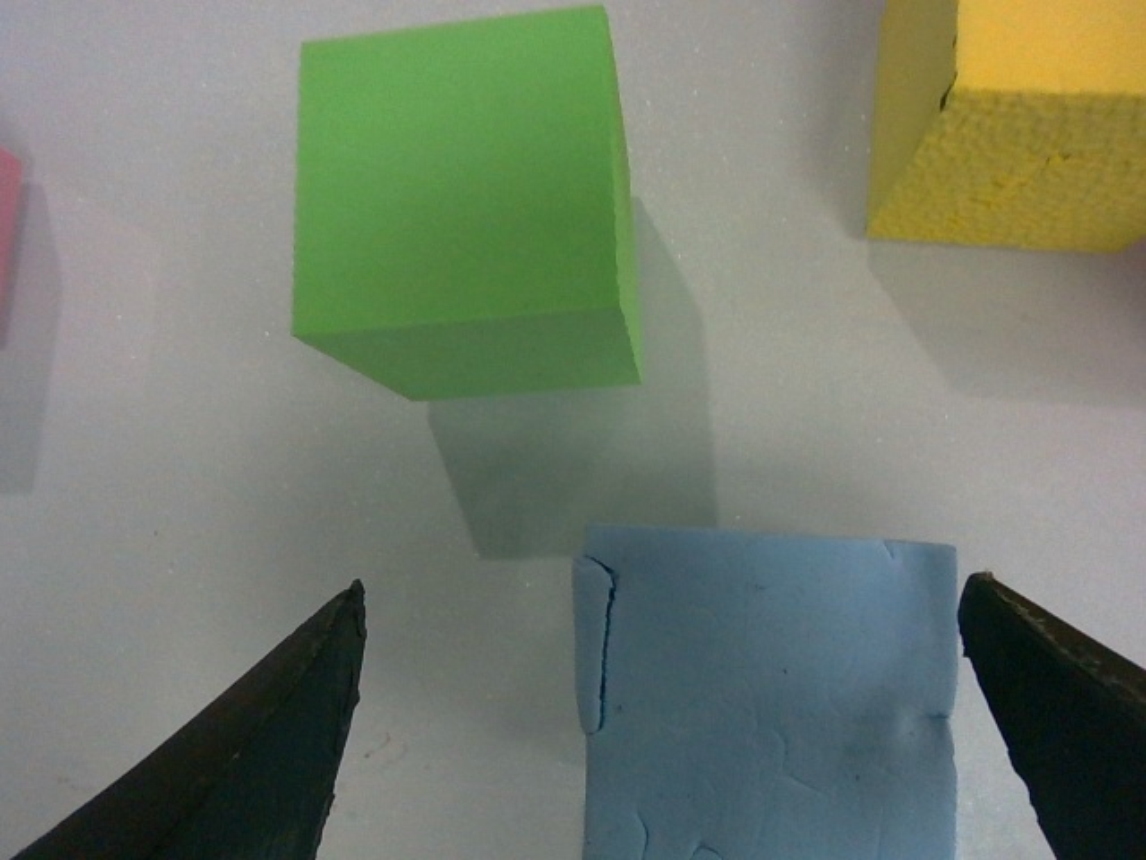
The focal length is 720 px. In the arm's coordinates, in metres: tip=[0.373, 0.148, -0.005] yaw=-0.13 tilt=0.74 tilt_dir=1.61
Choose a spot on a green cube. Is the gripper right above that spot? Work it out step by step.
Green cube: pixel (462, 224)
Going straight down, the gripper lands at: (634, 597)
Offset right in the picture ≈ -0.033 m
Offset up in the picture ≈ 0.067 m
Picture right, in the arm's axes = (cos(yaw), sin(yaw)) = (cos(-0.13), sin(-0.13)) = (0.992, -0.130)
Picture up, in the arm's axes = (-sin(yaw), cos(yaw)) = (0.130, 0.992)
Move = offset right · picture right + offset up · picture up = -0.033 · (0.992, -0.130) + 0.067 · (0.130, 0.992) = (-0.024, 0.071) m
New position = tip + move = (0.373, 0.148) + (-0.024, 0.071) = (0.349, 0.219) m
Distance to move = √((-0.024)² + 0.071²) = 0.075 m
Lined up (within 0.02 m)? 0.075 ≥ 0.02, so no
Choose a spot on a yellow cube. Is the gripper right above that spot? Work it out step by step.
Yellow cube: pixel (1012, 126)
Going straight down, the gripper lands at: (634, 597)
Offset right in the picture ≈ 0.070 m
Offset up in the picture ≈ 0.087 m
Picture right, in the arm's axes = (cos(yaw), sin(yaw)) = (cos(-0.13), sin(-0.13)) = (0.992, -0.130)
Picture up, in the arm's axes = (-sin(yaw), cos(yaw)) = (0.130, 0.992)
Move = offset right · picture right + offset up · picture up = 0.070 · (0.992, -0.130) + 0.087 · (0.130, 0.992) = (0.081, 0.077) m
New position = tip + move = (0.373, 0.148) + (0.081, 0.077) = (0.454, 0.225) m
Distance to move = √(0.081² + 0.077²) = 0.112 m
Lined up (within 0.02 m)? 0.112 ≥ 0.02, so no
